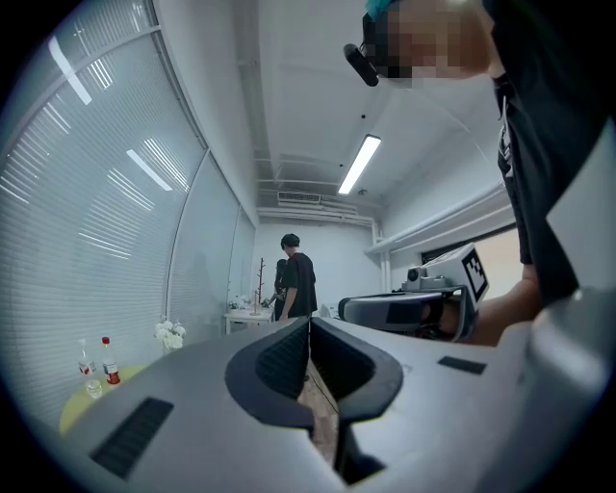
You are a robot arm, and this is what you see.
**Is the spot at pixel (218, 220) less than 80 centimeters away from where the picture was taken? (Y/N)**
N.

